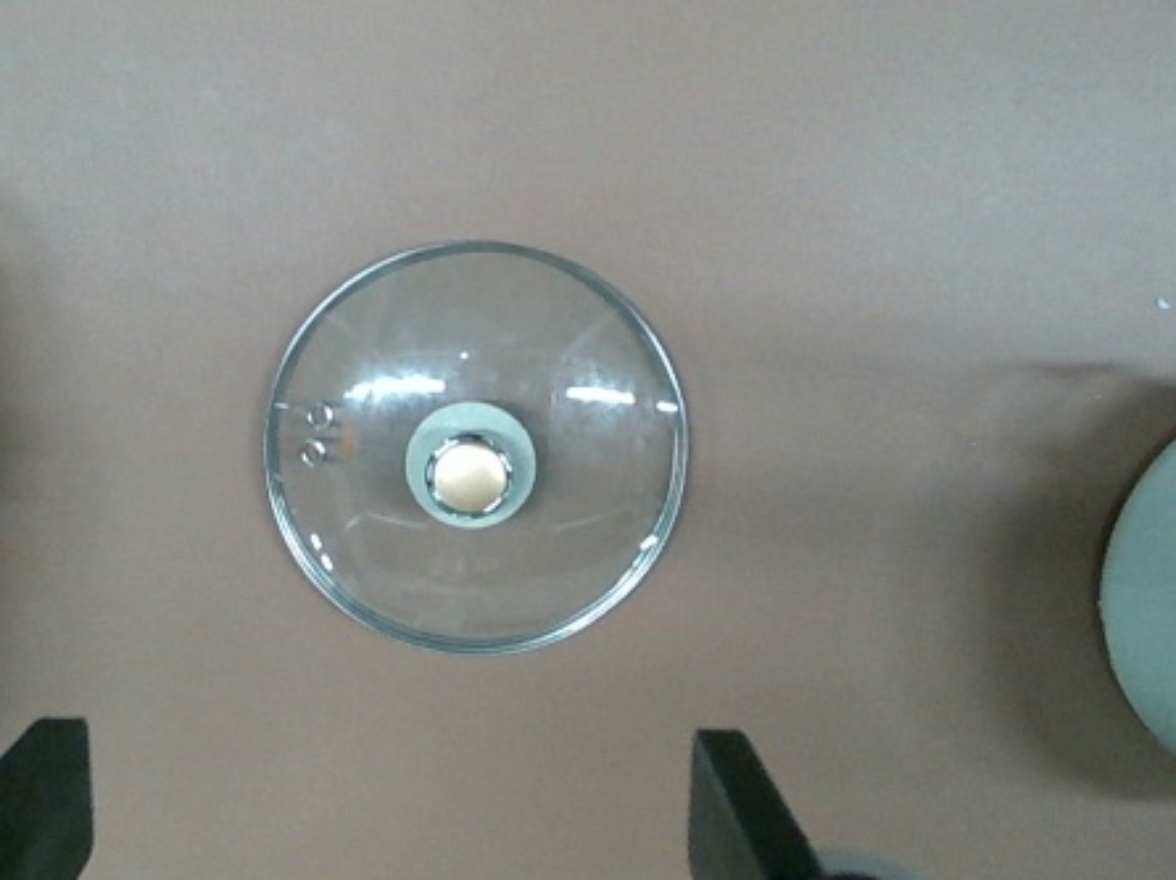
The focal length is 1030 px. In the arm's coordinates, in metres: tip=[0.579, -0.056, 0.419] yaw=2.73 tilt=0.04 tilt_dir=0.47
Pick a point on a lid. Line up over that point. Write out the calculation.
Lid: at (481, 425)
Spot straight below the gripper: (455, 434)
Offset right in the picture: about 0.014 m
Offset up in the picture: about 0.002 m
Picture right, in the arm's axes = (cos(yaw), sin(yaw)) = (cos(2.73), sin(2.73)) = (-0.916, 0.400)
Picture up, in the arm's axes = (-sin(yaw), cos(yaw)) = (-0.400, -0.916)
Move = offset right * picture right + offset up * picture up = 0.014 * (-0.916, 0.400) + 0.002 * (-0.400, -0.916) = (-0.014, 0.004) m
Goal = tip + move = (0.579, -0.056) + (-0.014, 0.004) = (0.565, -0.052) m
Distance to move = sqrt((-0.014)^2 + 0.004^2) = 0.015 m
Lined up already (within 0.02 m)? 0.015 < 0.02, so yes
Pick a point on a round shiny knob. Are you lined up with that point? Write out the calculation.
Round shiny knob: at (468, 478)
Spot straight below the gripper: (455, 434)
Offset right in the picture: about 0.006 m
Offset up in the picture: about -0.021 m
Picture right, in the arm's axes = (cos(yaw), sin(yaw)) = (cos(2.73), sin(2.73)) = (-0.916, 0.400)
Picture up, in the arm's axes = (-sin(yaw), cos(yaw)) = (-0.400, -0.916)
Move = offset right * picture right + offset up * picture up = 0.006 * (-0.916, 0.400) + (-0.021) * (-0.400, -0.916) = (0.003, 0.022) m
Goal = tip + move = (0.579, -0.056) + (0.003, 0.022) = (0.582, -0.034) m
Distance to move = sqrt(0.003^2 + 0.022^2) = 0.022 m
Lined up (within 0.02 m)? 0.022 >= 0.02, so no
